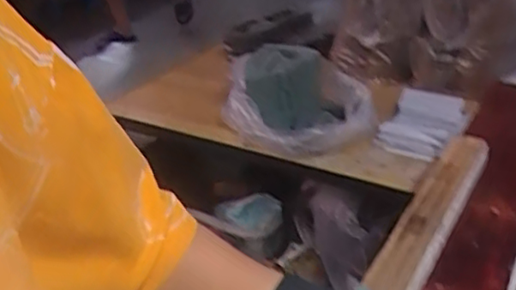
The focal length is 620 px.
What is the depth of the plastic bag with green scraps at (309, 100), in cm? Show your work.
Edges: (221, 111), (375, 109)
Actual span ≈ 27.9 cm
Apparent span = √((375 − 221)² + (111 − 109)²) = 154 px
Distance = focal length × actual span / apparent span = 620 × 27.9 / 154 = 112.3 cm
